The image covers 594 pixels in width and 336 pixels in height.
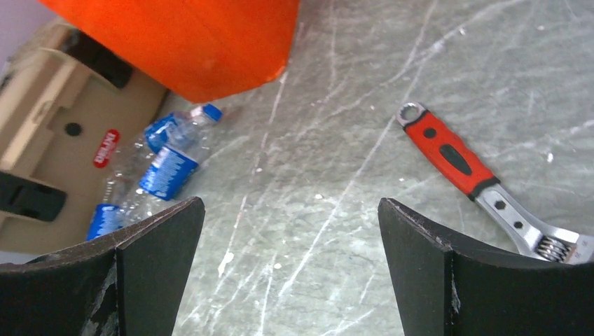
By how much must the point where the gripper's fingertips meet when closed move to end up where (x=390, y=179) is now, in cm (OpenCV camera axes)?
(10.2, -0.5, 18.3)

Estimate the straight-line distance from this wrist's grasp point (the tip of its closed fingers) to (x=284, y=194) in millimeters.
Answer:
248

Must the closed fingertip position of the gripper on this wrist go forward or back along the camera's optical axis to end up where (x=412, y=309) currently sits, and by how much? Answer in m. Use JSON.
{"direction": "back", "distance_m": 0.045}

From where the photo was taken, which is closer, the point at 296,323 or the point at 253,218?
the point at 296,323

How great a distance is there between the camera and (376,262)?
30.2cm

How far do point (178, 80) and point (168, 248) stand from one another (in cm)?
48.8

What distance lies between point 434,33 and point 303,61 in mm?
198

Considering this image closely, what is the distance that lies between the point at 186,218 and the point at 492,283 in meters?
0.111

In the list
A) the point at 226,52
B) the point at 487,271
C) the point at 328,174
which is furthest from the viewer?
the point at 226,52

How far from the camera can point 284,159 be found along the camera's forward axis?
16.60 inches

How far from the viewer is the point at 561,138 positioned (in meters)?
0.267

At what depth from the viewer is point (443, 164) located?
0.295m

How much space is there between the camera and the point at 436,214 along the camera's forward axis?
0.959 feet

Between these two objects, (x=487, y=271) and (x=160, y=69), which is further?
(x=160, y=69)

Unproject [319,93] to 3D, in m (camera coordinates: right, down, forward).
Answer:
(0.025, -0.107, 0.443)

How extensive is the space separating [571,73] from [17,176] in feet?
2.287

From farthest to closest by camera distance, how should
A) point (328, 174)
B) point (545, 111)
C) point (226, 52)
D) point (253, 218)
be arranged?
point (226, 52) → point (253, 218) → point (328, 174) → point (545, 111)

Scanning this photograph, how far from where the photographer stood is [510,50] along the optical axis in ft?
1.067

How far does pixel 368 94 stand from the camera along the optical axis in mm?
396

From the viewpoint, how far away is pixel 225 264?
394 mm

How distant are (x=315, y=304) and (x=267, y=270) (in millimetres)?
74

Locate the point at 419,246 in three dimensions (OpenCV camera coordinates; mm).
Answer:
(38, 26, 98)

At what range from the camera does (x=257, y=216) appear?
1.321ft

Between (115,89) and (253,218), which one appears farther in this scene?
(115,89)

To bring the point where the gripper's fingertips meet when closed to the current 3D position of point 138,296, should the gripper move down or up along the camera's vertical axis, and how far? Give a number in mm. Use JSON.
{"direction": "down", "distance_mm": 21}

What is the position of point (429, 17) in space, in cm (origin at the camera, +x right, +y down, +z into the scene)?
(16.9, -19.9, 40.2)

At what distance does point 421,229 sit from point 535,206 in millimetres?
224
